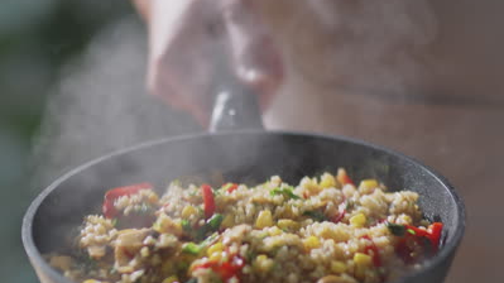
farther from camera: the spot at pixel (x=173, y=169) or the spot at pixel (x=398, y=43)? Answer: The spot at pixel (x=398, y=43).
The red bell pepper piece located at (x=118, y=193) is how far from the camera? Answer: About 19.6 inches.
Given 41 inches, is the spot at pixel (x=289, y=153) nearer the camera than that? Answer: Yes.
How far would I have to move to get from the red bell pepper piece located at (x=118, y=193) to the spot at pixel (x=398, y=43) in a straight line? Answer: About 10.2 inches.
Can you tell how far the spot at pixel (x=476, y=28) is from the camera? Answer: About 23.0 inches.
